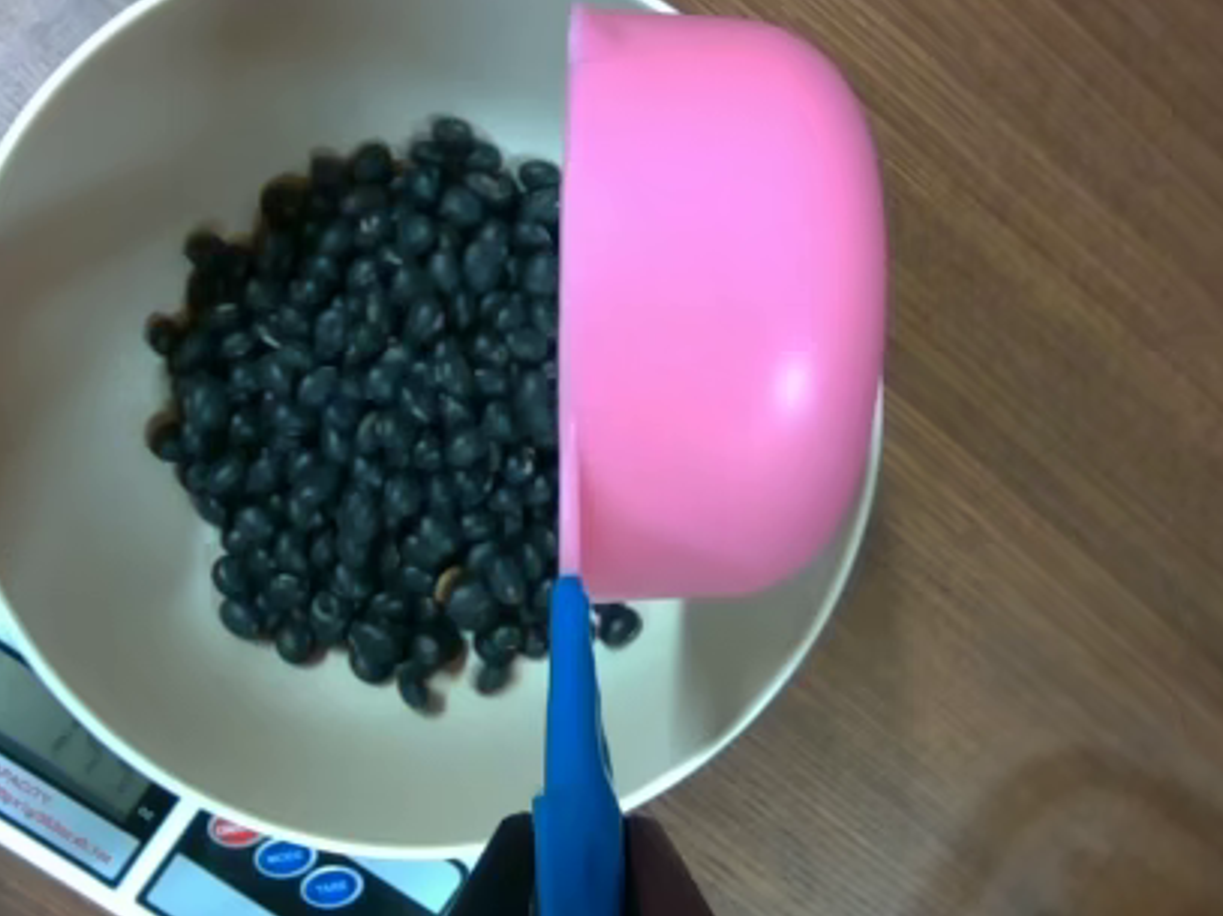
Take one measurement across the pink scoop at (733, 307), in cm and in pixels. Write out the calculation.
Actual span ≈ 3.9 cm
Endpoints: (564, 304), (885, 310)
Span in pixels = √((885 − 564)² + (310 − 304)²) = 321 px
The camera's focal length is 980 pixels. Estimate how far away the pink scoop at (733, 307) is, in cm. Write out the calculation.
Distance = focal length × actual span / span in pixels = 980 × 3.9 / 321 = 11.9 cm
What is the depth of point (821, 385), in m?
0.11
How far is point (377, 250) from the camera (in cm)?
21.9
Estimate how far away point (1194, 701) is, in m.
0.31
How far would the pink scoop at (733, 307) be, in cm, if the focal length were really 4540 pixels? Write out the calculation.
Distance = focal length × actual span / span in pixels = 4540 × 3.9 / 321 = 55.2 cm
